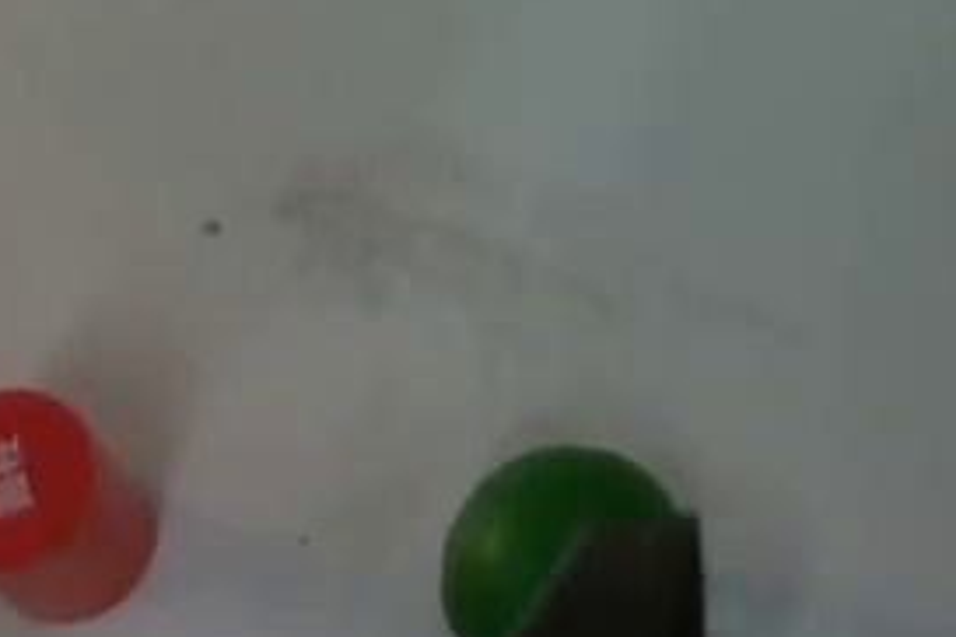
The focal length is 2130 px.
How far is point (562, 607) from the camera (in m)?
0.100
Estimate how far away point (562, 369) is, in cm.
42.4
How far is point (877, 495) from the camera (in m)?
0.422
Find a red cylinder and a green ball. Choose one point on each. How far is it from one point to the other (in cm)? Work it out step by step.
Red cylinder: at (5, 491), depth ≈ 34.2 cm
Green ball: at (534, 540), depth ≈ 37.4 cm
Difference across the image ≈ 8.1 cm
Depth difference = 37.4 - 34.2 = 3.2 cm
Distance = √(difference across the image² + depth difference²) = √(8.1² + 3.2²) = 8.7 cm
